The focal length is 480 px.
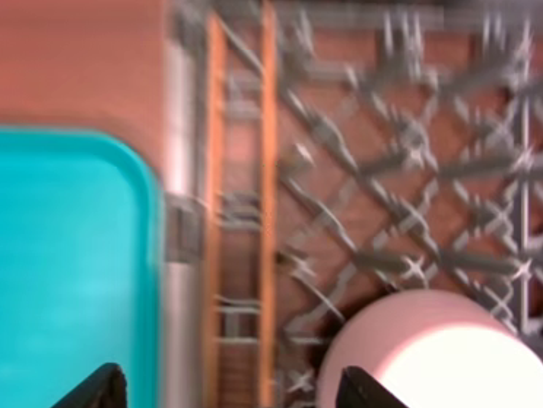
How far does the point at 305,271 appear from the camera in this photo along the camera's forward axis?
301 millimetres

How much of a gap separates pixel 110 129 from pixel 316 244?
15.2 cm

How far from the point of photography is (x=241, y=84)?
0.970 ft

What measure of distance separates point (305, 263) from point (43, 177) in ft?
0.576

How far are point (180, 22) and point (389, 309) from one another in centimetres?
17.6

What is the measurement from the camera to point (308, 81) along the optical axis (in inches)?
11.99

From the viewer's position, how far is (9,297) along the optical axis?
28.5 cm

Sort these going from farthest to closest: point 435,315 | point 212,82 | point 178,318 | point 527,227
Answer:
point 527,227 → point 212,82 → point 435,315 → point 178,318

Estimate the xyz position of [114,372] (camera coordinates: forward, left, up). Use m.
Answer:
(0.086, 0.030, -0.032)

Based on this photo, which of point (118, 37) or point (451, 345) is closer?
point (451, 345)

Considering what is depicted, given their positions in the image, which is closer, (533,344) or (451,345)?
(451,345)

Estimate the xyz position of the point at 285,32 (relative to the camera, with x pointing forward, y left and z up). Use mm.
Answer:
(298, -8, 106)

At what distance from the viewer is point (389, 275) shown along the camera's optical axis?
0.305 m

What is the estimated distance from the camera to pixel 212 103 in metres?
0.283

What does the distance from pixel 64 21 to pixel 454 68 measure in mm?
252

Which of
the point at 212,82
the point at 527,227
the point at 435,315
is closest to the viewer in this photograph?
the point at 435,315

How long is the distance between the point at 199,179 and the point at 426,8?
0.563 feet

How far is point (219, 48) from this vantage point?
11.34 inches

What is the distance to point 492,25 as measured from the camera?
30.5cm

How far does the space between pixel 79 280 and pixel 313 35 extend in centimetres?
21.3

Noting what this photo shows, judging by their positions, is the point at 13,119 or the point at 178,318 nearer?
the point at 178,318

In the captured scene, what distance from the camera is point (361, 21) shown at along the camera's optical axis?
0.989 feet

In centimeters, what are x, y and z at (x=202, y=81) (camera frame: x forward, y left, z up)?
(27.6, 4.1, 7.1)
